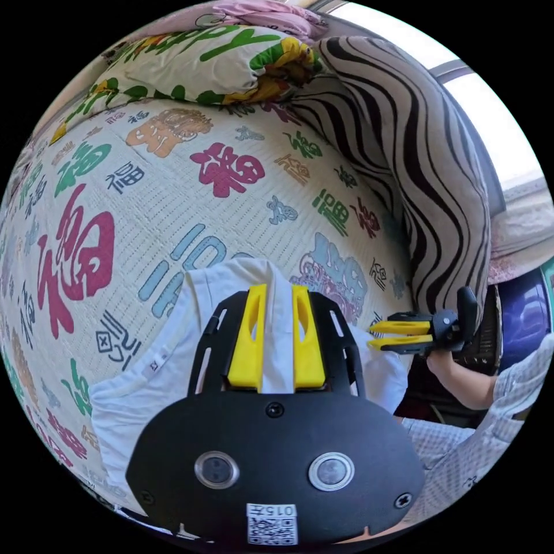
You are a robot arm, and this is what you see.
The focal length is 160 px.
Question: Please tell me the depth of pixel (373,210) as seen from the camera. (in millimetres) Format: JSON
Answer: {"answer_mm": 387}

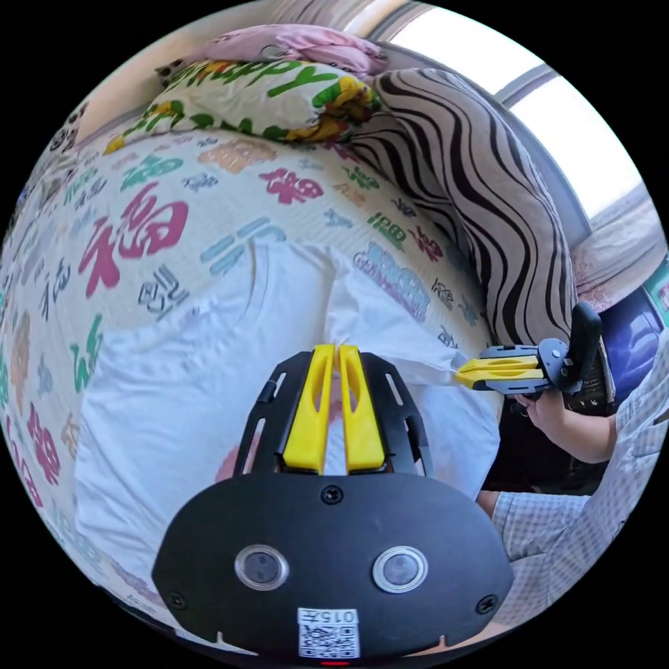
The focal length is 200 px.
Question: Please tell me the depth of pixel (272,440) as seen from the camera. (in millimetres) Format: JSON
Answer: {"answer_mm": 66}

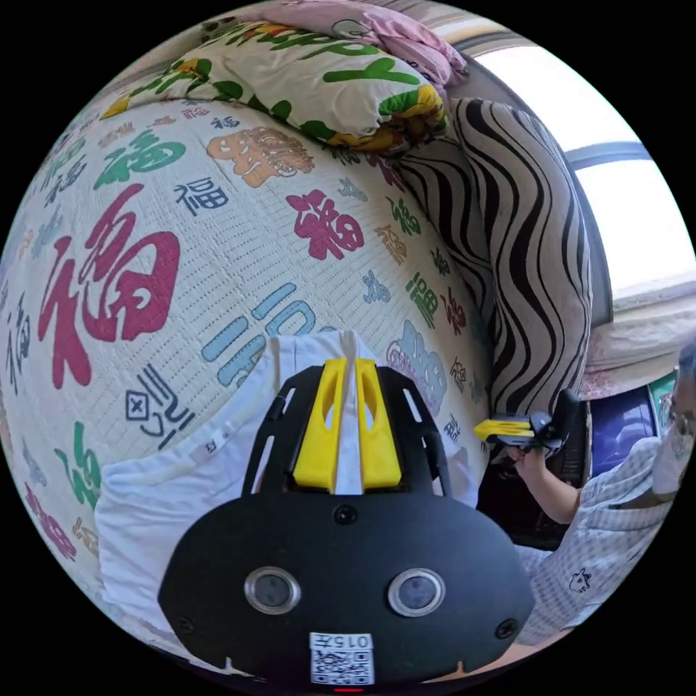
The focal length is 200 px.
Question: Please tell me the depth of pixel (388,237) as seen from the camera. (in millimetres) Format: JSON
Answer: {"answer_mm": 324}

